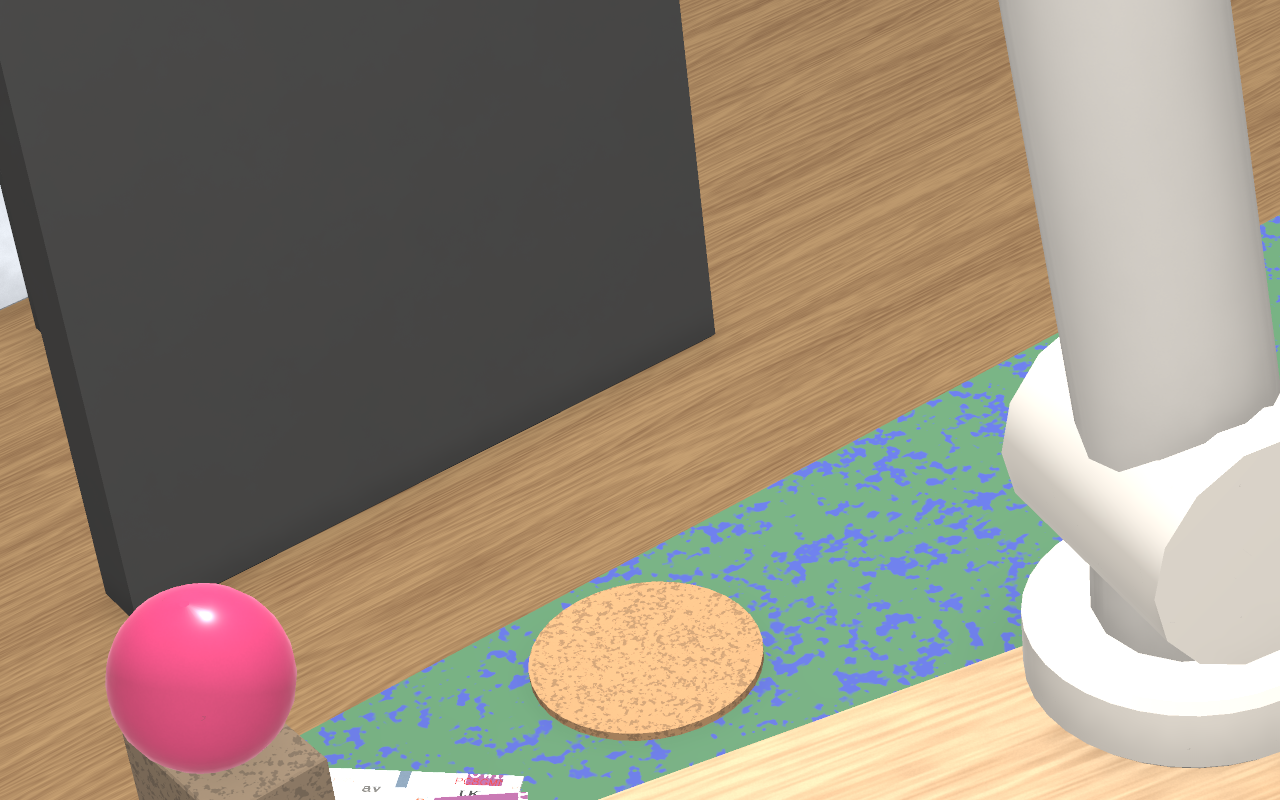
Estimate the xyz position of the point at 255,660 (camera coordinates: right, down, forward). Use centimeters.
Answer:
(-13.2, 9.0, 115.0)

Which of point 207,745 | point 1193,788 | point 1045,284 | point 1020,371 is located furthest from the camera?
point 1045,284

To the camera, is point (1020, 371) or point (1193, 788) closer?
point (1193, 788)

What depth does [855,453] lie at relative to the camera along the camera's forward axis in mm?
1538

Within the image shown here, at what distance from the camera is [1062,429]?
1.327 meters

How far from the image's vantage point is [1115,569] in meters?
1.306

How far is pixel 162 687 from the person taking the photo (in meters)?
1.142

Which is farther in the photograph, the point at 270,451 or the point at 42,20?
the point at 270,451

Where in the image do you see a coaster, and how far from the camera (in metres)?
[646, 661], 1.425 metres

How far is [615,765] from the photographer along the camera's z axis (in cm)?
137.9

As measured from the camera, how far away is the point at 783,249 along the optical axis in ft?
10.754

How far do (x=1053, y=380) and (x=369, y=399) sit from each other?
165.2 cm

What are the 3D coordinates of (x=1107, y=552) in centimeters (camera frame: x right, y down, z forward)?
(18.3, 6.0, 130.5)

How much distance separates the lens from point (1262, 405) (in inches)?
50.55

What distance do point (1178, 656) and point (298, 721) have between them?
4.987 feet

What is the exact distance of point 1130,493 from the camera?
1289 mm

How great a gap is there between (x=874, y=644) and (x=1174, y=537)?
7.71 inches

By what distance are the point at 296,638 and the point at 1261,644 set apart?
163.3cm
